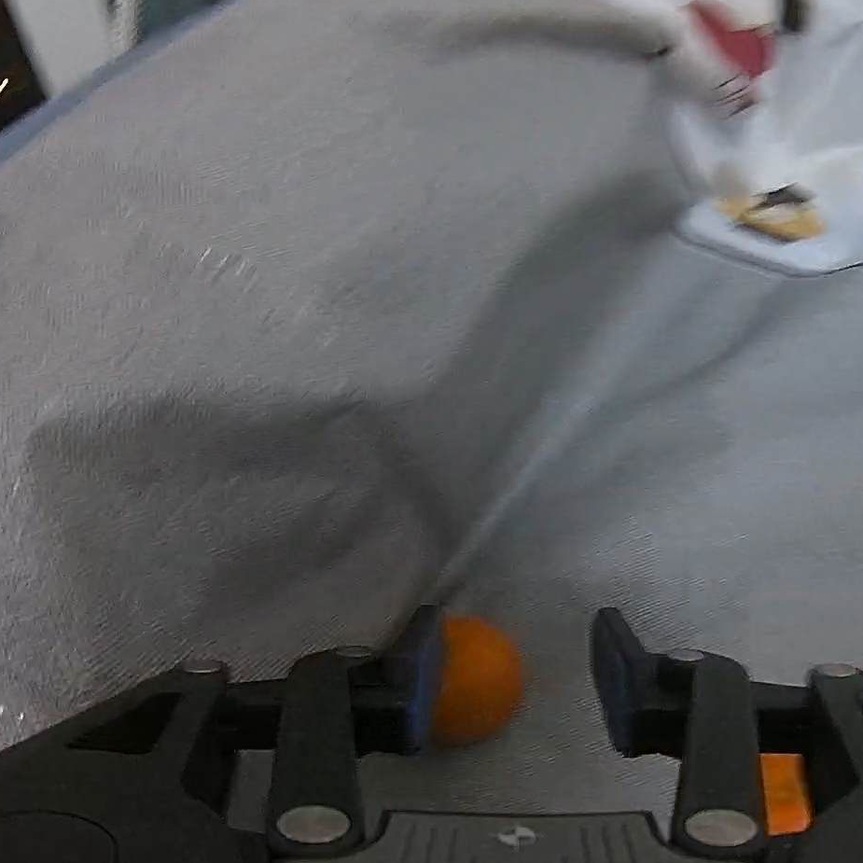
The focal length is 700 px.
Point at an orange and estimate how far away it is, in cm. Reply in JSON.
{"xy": [480, 692], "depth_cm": 18.9}
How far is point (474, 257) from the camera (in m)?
0.173
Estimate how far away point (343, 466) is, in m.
0.163
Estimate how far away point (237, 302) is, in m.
0.131
